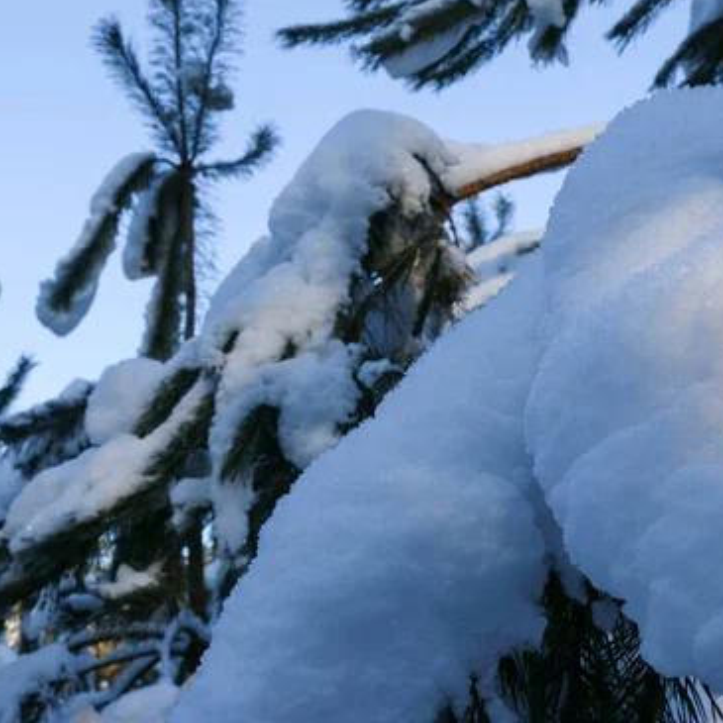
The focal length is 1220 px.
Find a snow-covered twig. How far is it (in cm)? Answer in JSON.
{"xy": [516, 161], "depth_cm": 136.8}
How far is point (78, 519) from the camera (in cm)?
109.7
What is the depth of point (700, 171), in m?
0.771
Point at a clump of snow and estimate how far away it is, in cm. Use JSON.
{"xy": [306, 294], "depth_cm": 121.7}
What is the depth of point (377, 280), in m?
1.296
